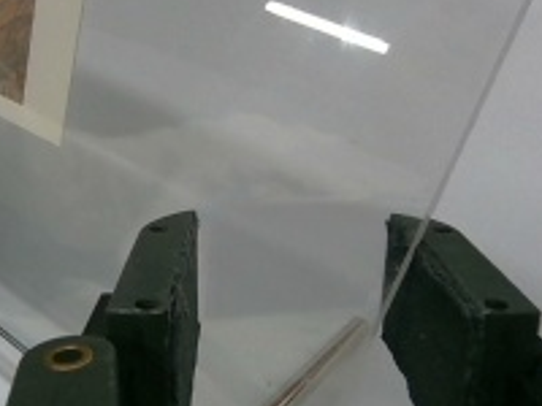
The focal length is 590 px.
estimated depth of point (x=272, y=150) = 0.213 meters.
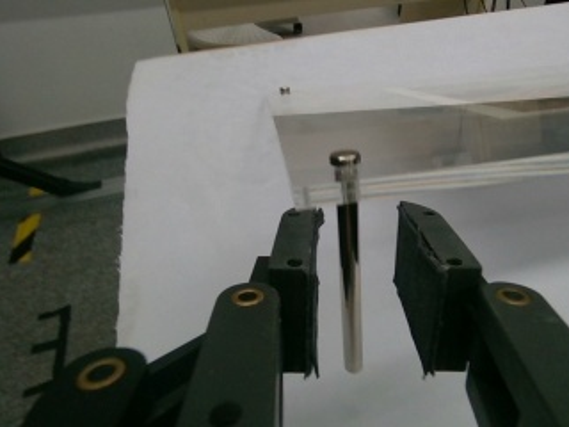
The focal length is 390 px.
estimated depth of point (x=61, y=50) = 1.182 meters.
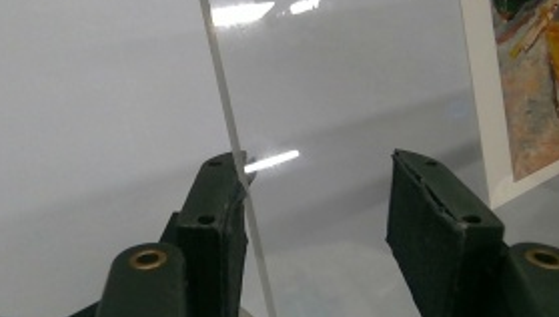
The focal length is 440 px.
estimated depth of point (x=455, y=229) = 0.075 meters.
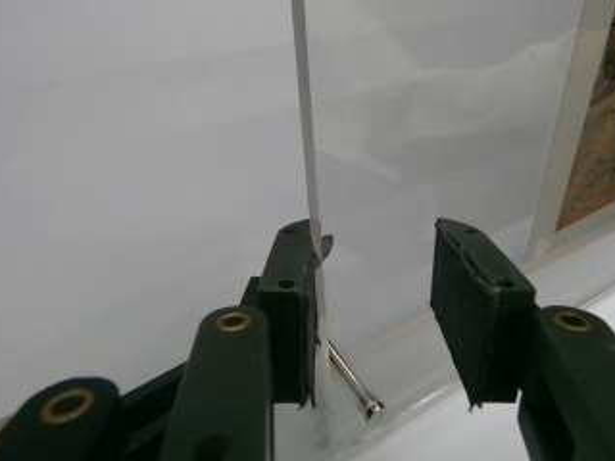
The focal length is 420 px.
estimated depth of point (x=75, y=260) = 0.182 meters.
